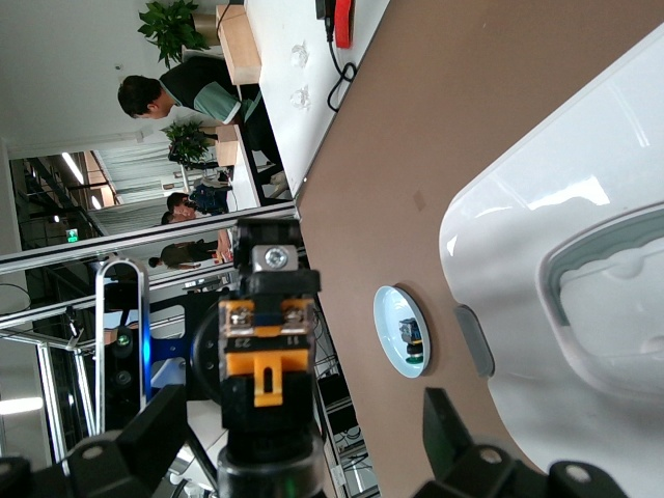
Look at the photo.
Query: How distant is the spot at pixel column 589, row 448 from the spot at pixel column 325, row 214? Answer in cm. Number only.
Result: 90.0
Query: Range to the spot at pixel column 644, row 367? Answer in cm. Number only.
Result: 21.6
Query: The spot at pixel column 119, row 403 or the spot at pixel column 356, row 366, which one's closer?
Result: spot at pixel column 119, row 403
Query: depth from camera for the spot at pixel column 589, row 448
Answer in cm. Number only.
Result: 26.0
